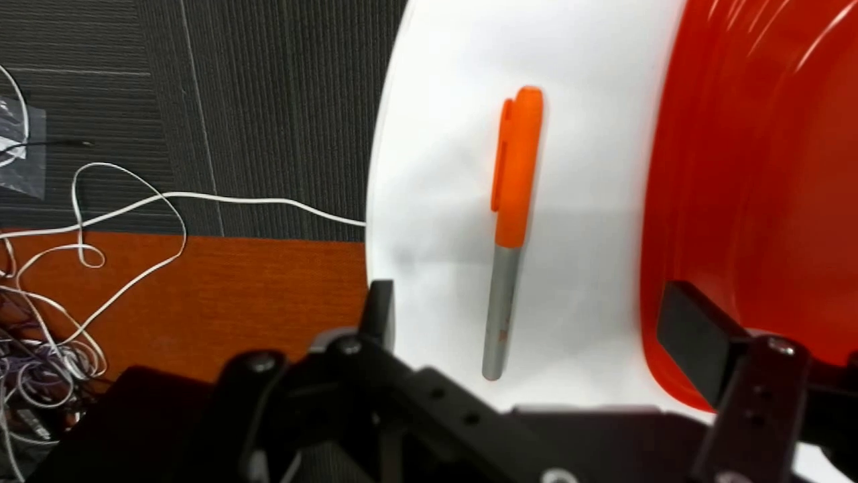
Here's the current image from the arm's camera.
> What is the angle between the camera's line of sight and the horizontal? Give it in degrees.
63 degrees
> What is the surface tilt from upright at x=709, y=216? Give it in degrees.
86 degrees
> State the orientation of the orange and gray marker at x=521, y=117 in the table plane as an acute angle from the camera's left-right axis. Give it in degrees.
88 degrees
